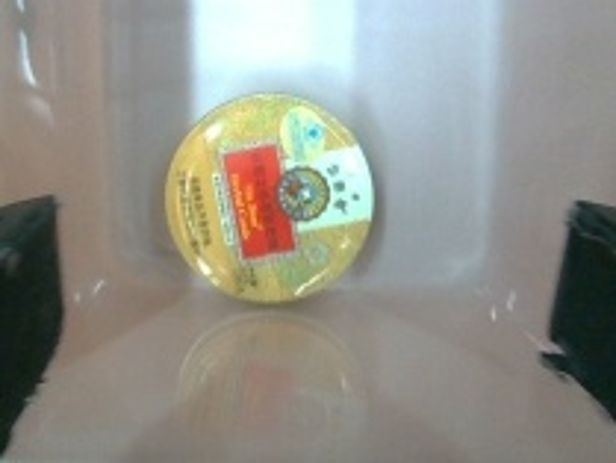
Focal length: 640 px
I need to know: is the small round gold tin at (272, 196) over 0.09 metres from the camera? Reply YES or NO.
YES

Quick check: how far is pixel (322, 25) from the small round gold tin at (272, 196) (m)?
Around 0.067 metres

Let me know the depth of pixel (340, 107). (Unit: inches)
Around 9.2 inches

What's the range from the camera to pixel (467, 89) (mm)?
Around 235 millimetres

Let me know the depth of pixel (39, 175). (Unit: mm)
Around 232 millimetres

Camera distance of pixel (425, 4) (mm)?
Around 229 millimetres

